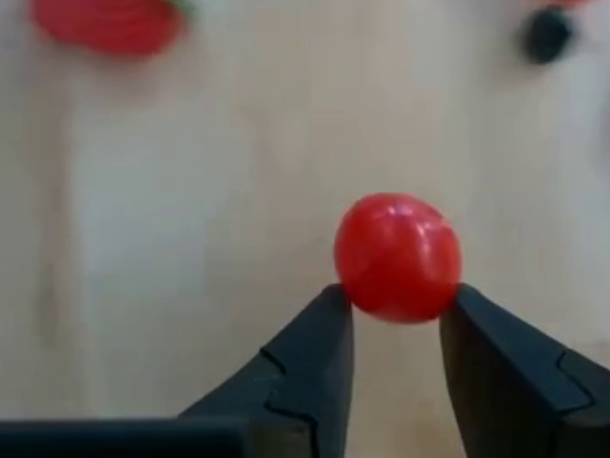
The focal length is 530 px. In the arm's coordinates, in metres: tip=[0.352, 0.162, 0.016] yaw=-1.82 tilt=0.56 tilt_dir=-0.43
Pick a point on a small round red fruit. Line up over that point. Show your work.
Small round red fruit: pixel (398, 259)
Where the gripper would land: (406, 311)
Gap right in the image ~ -0.005 m
Gap up in the image ~ 0.009 m
Image right, in the arm's axes = (cos(yaw), sin(yaw)) = (cos(-1.82), sin(-1.82)) = (-0.247, -0.969)
Image up, in the arm's axes = (-sin(yaw), cos(yaw)) = (0.969, -0.247)
Move = gap right * image right + gap up * image up = -0.005 * (-0.247, -0.969) + 0.009 * (0.969, -0.247) = (0.010, 0.003) m
New position = tip + move = (0.352, 0.162) + (0.010, 0.003) = (0.362, 0.165) m
Length of the move = sqrt(0.010**2 + 0.003**2) = 0.010 m
Already lined up (within 0.02 m)? 0.010 < 0.02, so yes
